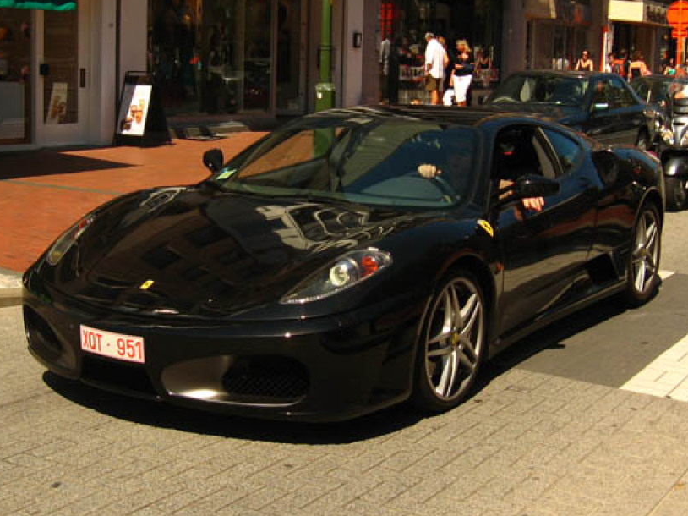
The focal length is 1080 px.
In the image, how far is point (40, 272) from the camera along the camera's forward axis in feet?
17.3

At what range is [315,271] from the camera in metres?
4.68

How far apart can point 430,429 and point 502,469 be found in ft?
1.80

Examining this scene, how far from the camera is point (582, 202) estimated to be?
6702 mm

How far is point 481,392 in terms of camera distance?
5667 millimetres

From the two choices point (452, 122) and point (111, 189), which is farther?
point (111, 189)

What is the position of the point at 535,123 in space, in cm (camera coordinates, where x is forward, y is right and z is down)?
(672, 120, -84)

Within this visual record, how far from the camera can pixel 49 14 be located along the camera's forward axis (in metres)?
16.6

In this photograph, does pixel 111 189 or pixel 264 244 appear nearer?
pixel 264 244

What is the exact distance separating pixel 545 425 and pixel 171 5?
1489 cm

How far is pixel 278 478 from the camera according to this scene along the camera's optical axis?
4.40 meters

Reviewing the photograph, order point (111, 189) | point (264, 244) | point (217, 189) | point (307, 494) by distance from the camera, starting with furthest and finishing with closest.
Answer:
point (111, 189) > point (217, 189) > point (264, 244) > point (307, 494)

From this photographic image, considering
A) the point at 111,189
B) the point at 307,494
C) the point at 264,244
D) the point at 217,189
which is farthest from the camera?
the point at 111,189

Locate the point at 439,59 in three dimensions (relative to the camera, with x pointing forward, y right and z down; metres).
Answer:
(22.29, 2.00, -4.13)

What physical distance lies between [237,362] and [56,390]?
143 cm

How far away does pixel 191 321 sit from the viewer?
4.51 metres

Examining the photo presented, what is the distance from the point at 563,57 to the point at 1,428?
3326 cm

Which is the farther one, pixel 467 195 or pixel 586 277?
pixel 586 277

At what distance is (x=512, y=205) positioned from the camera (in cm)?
589

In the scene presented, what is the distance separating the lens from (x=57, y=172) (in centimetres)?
1375

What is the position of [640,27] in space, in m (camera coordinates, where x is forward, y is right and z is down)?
(44.98, 12.45, -9.68)

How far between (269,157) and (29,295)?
69.8 inches

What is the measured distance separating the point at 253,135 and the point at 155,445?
606 inches
